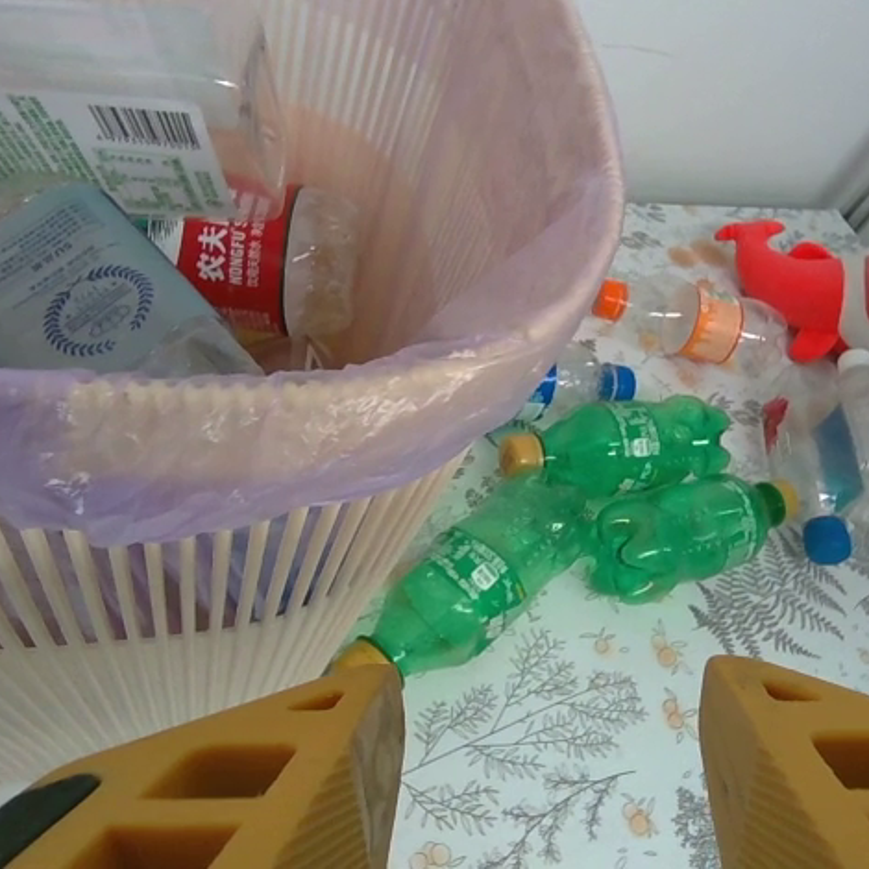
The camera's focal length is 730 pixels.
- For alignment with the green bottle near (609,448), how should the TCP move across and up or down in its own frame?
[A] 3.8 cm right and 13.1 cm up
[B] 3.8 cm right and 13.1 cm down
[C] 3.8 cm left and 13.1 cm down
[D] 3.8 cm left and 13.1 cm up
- B
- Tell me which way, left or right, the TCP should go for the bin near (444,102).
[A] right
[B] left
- B
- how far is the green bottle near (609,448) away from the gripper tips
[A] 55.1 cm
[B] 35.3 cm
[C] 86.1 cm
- B
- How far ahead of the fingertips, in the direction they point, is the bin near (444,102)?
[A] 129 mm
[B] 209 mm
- B
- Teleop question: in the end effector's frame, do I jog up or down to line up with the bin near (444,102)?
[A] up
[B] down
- A
